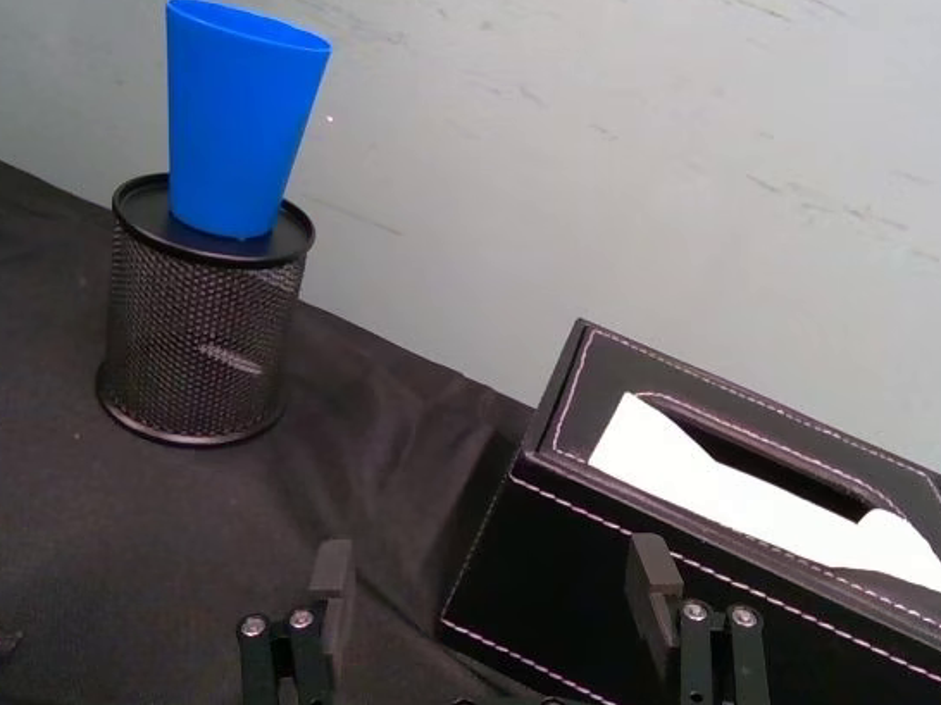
<question>What's the blue cup's width?
1: 8.0 centimeters
2: 12.8 centimeters
3: 5.0 centimeters</question>
<answer>3</answer>
<question>Please report the distance between the lens and the blue cup.
1: 24.2 centimeters
2: 16.6 centimeters
3: 11.4 centimeters</question>
<answer>1</answer>
<question>Roughly how long would you say the blue cup is?
1: 3.0 centimeters
2: 6.5 centimeters
3: 9.5 centimeters
4: 4.4 centimeters</question>
<answer>3</answer>
